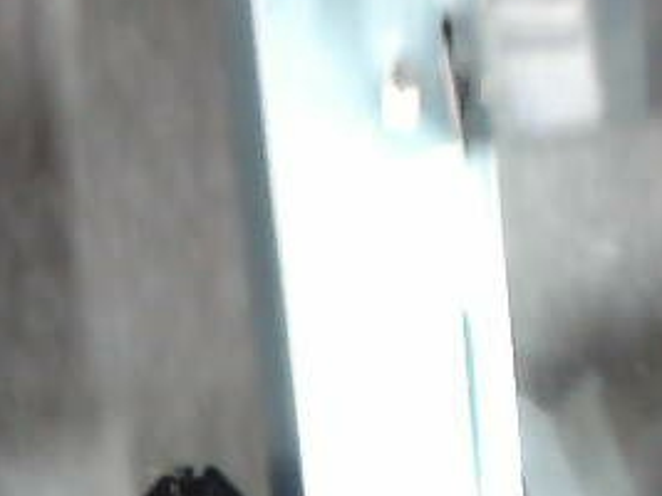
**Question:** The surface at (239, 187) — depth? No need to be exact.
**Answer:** 11 centimeters

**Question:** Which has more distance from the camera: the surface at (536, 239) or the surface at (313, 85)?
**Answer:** the surface at (536, 239)

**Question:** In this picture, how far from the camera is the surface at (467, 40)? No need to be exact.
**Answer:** 13 centimeters

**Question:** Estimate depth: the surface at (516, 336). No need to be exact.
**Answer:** 19 centimeters

